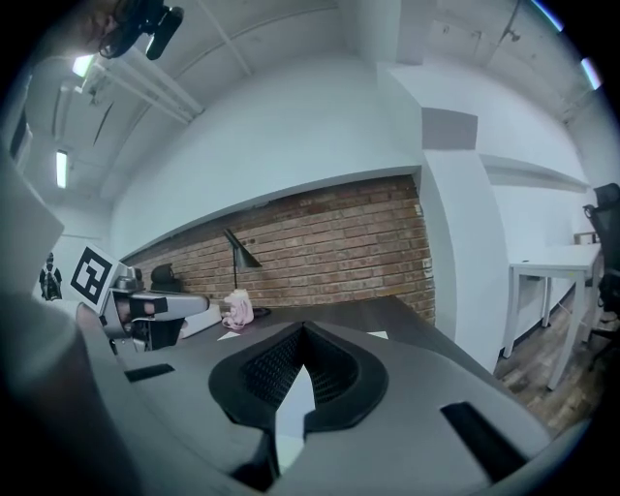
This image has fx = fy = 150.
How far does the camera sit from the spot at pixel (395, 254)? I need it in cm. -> Around 73.7cm.
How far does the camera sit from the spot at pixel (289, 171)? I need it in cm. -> Around 75.7cm.
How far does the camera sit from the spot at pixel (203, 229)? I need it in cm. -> Around 105.5cm.
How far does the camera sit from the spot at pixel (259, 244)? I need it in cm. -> Around 92.5cm.
